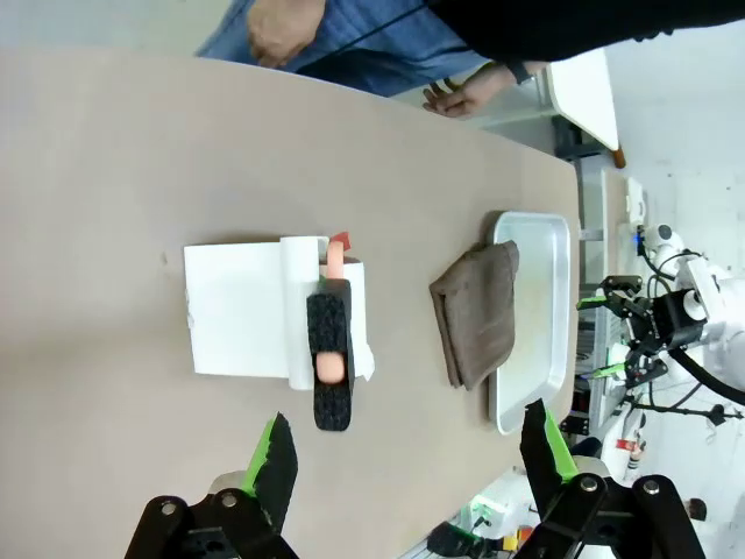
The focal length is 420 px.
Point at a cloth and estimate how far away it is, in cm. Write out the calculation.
Pixel: (474, 294)
Edges: (469, 250), (494, 368)
Span in pixels = sqrt((494 - 469)**2 + (368 - 250)**2) = 121 px
Actual span ~ 17.3 cm
Distance from the camera = focal length * actual span / span in pixels = 420 * 17.3 / 121 = 60.0 cm
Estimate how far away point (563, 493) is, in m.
0.08
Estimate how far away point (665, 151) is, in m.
2.68
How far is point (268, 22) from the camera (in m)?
0.41
